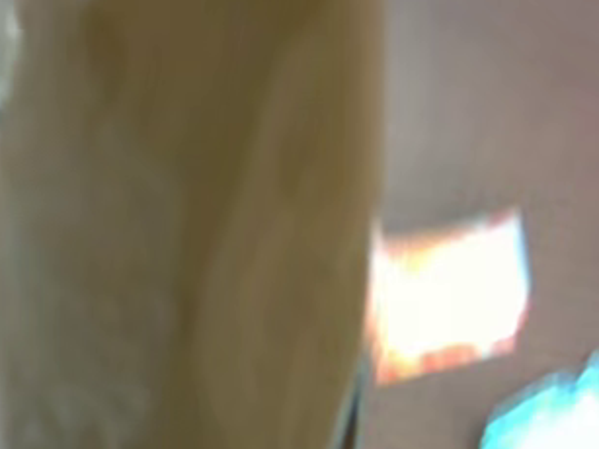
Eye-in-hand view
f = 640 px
Operator: Say the depth of the spot at pixel [572, 2].
[A] 14.4 in
[B] 27.1 in
Robot: A
Operator: What is the distance between the camera and the spot at pixel [594, 428]?
[A] 14.0 in
[B] 23.2 in
[C] 38.4 in
[D] 8.5 in
Robot: A
Operator: Can you tell how far the spot at pixel [574, 387] is from the camera?
[A] 14.4 in
[B] 7.3 in
[C] 28.4 in
Robot: A
Operator: What's the distance to the spot at pixel [436, 428] from the camera position?
[A] 13.7 in
[B] 8.5 in
Robot: A
Operator: How far is the spot at pixel [465, 184] from me, looking through this camera?
[A] 28.4 in
[B] 13.8 in
Robot: B
